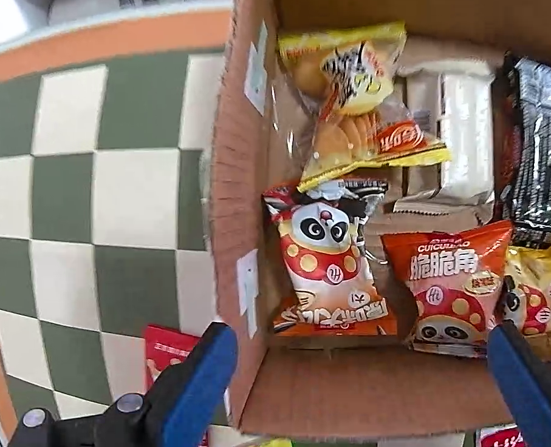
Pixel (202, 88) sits 271 millimeters from the camera.
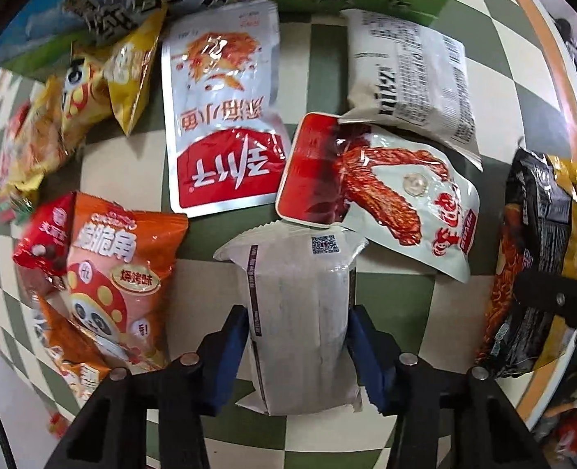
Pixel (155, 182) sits 181 millimeters from the camera.
